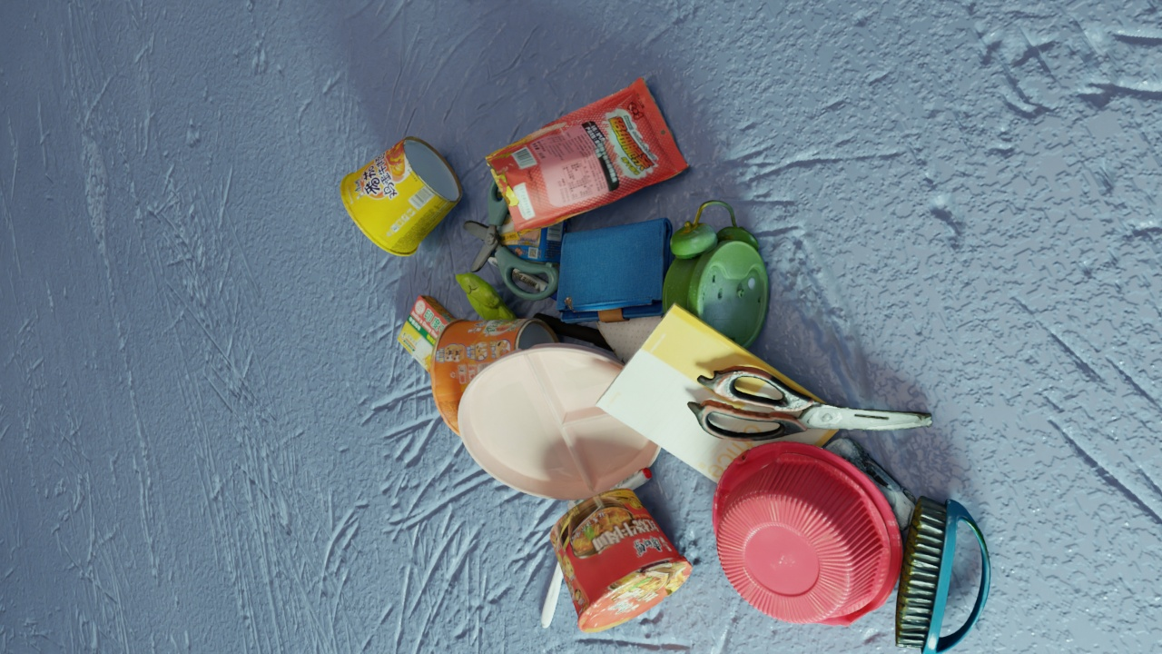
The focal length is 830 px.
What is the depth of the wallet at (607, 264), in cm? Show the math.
Edge pixels: (559, 265), (669, 265)
Physical size across the line of sight ~ 11.9 cm
Size in pixels = 669 - 559 = 110 px
Depth = focal length * physical size / size in pixels = 830 * 11.9 / 110 = 89.8 cm
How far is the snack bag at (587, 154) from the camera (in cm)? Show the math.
Edge pixels: (506, 201), (666, 122)
Physical size across the line of sight ~ 20.1 cm
Size in pixels = sqrt((666 - 506)**2 + (201 - 122)**2) = 178 px
Depth = focal length * physical size / size in pixels = 830 * 20.1 / 178 = 93.7 cm
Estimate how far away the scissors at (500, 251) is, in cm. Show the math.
Edge pixels: (487, 200), (557, 289)
Physical size across the line of sight ~ 13.6 cm
Size in pixels = sqrt((557 - 487)**2 + (289 - 200)**2) = 113 px
Depth = focal length * physical size / size in pixels = 830 * 13.6 / 113 = 99.9 cm
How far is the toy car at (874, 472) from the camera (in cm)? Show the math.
Edge pixels: (835, 438), (910, 521)
Physical size across the line of sight ~ 10.7 cm
Size in pixels = sqrt((910 - 835)**2 + (521 - 438)**2) = 112 px
Depth = focal length * physical size / size in pixels = 830 * 10.7 / 112 = 79.3 cm
